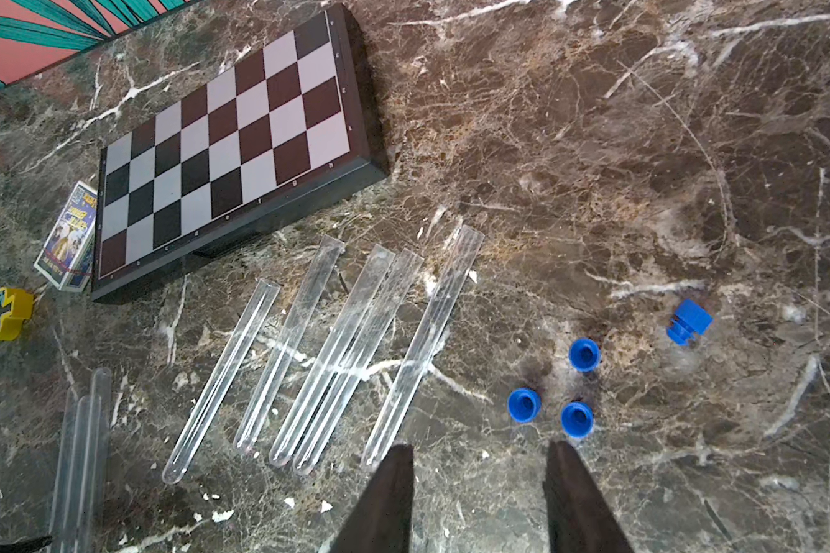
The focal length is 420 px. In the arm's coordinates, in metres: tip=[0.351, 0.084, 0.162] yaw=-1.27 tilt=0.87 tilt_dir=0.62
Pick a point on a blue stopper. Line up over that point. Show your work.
Blue stopper: at (576, 413)
Spot straight below the gripper: (569, 421)
Gap right in the picture ≈ 0.005 m
Gap up in the picture ≈ 0.004 m
Picture right, in the arm's axes = (cos(yaw), sin(yaw)) = (cos(-1.27), sin(-1.27)) = (0.296, -0.955)
Picture up, in the arm's axes = (-sin(yaw), cos(yaw)) = (0.955, 0.296)
Move = gap right × picture right + gap up × picture up = 0.005 × (0.296, -0.955) + 0.004 × (0.955, 0.296) = (0.005, -0.004) m
Target = tip + move = (0.351, 0.084) + (0.005, -0.004) = (0.356, 0.080) m
Distance to move = √(0.005² + (-0.004)²) = 0.006 m
Lined up to begin with (within 0.02 m)? 0.006 < 0.02, so yes
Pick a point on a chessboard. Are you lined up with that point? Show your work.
Chessboard: at (265, 146)
Spot straight below the gripper: (569, 421)
Gap right in the picture ≈ -0.215 m
Gap up in the picture ≈ 0.178 m
Picture right, in the arm's axes = (cos(yaw), sin(yaw)) = (cos(-1.27), sin(-1.27)) = (0.296, -0.955)
Picture up, in the arm's axes = (-sin(yaw), cos(yaw)) = (0.955, 0.296)
Move = gap right × picture right + gap up × picture up = -0.215 × (0.296, -0.955) + 0.178 × (0.955, 0.296) = (0.106, 0.258) m
Target = tip + move = (0.351, 0.084) + (0.106, 0.258) = (0.457, 0.342) m
Distance to move = √(0.106² + 0.258²) = 0.279 m
Lined up (within 0.02 m)? 0.279 ≥ 0.02, so no
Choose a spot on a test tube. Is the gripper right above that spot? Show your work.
Test tube: at (265, 294)
Spot straight below the gripper: (569, 421)
Gap right in the picture ≈ -0.226 m
Gap up in the picture ≈ 0.077 m
Picture right, in the arm's axes = (cos(yaw), sin(yaw)) = (cos(-1.27), sin(-1.27)) = (0.296, -0.955)
Picture up, in the arm's axes = (-sin(yaw), cos(yaw)) = (0.955, 0.296)
Move = gap right × picture right + gap up × picture up = -0.226 × (0.296, -0.955) + 0.077 × (0.955, 0.296) = (0.007, 0.239) m
Target = tip + move = (0.351, 0.084) + (0.007, 0.239) = (0.358, 0.323) m
Distance to move = √(0.007² + 0.239²) = 0.239 m
Lined up (within 0.02 m)? 0.239 ≥ 0.02, so no
